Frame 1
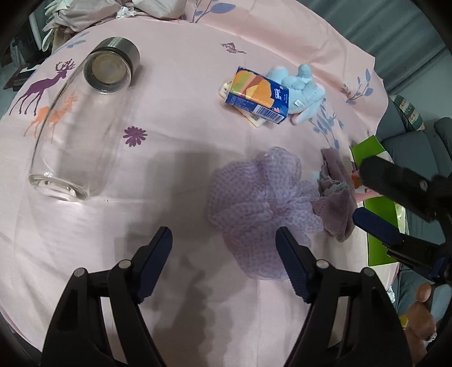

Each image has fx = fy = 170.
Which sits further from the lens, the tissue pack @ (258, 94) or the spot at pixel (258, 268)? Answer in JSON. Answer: {"answer": "tissue pack @ (258, 94)"}
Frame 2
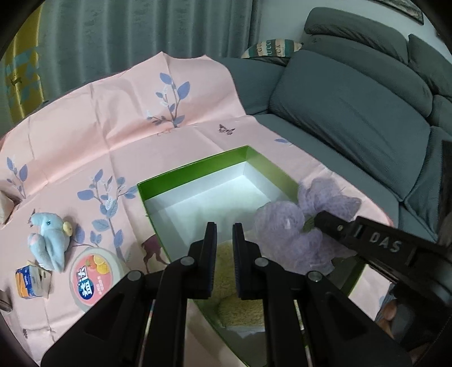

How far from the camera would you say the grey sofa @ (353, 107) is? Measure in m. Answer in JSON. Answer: {"answer_m": 0.436}
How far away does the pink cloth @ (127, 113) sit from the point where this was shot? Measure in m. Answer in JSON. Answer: {"answer_m": 0.413}
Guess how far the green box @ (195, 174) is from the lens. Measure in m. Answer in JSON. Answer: {"answer_m": 0.277}
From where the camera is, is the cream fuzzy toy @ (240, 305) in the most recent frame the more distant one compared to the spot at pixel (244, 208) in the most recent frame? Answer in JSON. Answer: {"answer": false}
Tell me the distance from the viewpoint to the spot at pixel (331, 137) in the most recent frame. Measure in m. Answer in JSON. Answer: {"answer_m": 0.502}
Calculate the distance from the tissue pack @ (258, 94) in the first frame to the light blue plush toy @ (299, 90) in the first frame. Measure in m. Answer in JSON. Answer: {"answer_m": 0.082}
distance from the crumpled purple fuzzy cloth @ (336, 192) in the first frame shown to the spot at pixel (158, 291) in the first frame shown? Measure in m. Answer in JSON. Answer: {"answer_m": 0.220}
